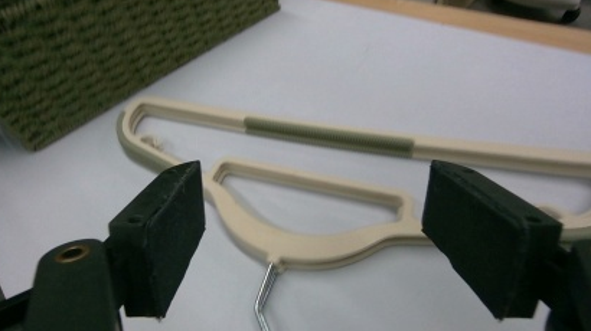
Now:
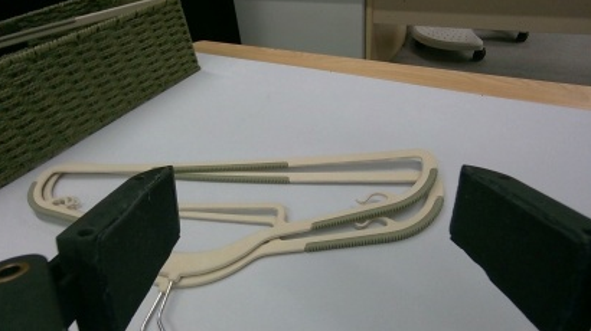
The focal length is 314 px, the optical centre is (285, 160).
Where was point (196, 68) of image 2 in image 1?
[276, 8]
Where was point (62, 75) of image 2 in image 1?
[143, 4]
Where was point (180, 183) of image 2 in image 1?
[276, 144]
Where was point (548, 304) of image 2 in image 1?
on the gripper
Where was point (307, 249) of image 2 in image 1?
hidden
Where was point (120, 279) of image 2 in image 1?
on the gripper
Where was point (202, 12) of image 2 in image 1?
out of view
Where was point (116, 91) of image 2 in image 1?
[194, 28]
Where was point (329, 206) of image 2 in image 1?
hidden
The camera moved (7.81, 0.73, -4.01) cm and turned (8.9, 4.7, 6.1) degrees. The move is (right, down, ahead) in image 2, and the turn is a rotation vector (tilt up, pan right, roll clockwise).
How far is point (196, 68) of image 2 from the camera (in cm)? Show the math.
Same point in image 1: (276, 8)
Lens distortion: small
Corrected for the turn = (276, 8) rotated by (-8.9, -4.7, -6.1) degrees = (239, 66)
Parallax in x = 239 - 196 = 43 px
Pixels from centre = 239 - 285 = -46 px
Depth = (focal length * move right - pixels from centre * move ahead) / parallax = (314 * 7.81 - (-46) * (-4.01)) / 43 = (2452.34 - 184.46) / 43 = 2267.88 / 43 = 52.7 cm
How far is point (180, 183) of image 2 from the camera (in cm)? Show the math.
Same point in image 1: (276, 144)
Lens distortion: small
Corrected for the turn = (276, 144) rotated by (-8.9, -4.7, -6.1) degrees = (251, 195)
Parallax in x = 251 - 180 = 71 px
Pixels from centre = 251 - 285 = -34 px
Depth = (focal length * move right - pixels from centre * move ahead) / parallax = (314 * 7.81 - (-34) * (-4.01)) / 71 = (2452.34 - 136.34) / 71 = 2316 / 71 = 32.6 cm
